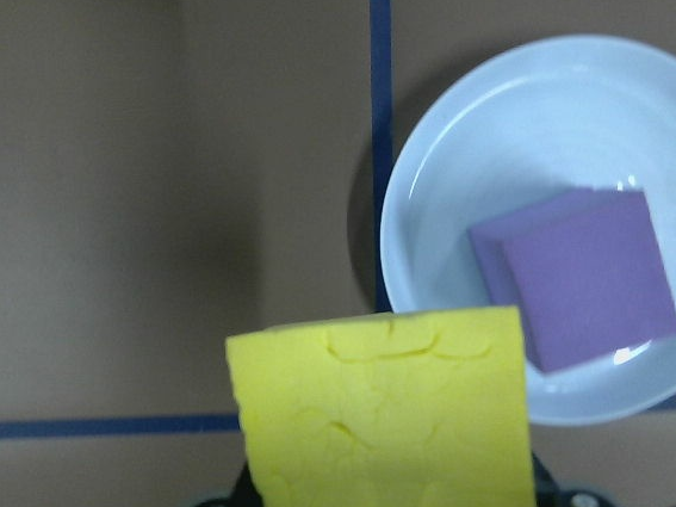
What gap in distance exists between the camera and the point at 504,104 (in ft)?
0.858

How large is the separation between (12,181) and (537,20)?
0.268 m

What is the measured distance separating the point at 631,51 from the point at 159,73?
22.2 centimetres

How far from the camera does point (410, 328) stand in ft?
0.361

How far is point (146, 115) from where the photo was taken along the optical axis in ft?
0.886

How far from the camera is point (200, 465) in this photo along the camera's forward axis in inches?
11.74

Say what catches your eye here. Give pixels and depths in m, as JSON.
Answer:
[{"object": "yellow block", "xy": [385, 416], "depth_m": 0.110}, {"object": "purple block", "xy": [581, 276], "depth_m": 0.230}, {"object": "light blue plate", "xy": [503, 155], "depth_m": 0.266}]

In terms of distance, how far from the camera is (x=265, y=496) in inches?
4.70

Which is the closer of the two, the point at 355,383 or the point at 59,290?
the point at 355,383

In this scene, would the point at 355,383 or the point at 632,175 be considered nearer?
the point at 355,383

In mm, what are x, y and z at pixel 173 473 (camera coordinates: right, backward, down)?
(-89, -300, 118)

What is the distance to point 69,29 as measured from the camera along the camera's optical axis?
264mm

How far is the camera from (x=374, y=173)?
0.272 m

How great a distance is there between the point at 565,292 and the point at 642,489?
145 millimetres

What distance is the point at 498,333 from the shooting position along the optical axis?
109 mm

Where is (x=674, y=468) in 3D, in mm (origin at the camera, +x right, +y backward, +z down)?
(180, -292, 115)

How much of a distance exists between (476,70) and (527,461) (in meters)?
0.193

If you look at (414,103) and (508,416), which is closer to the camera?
(508,416)
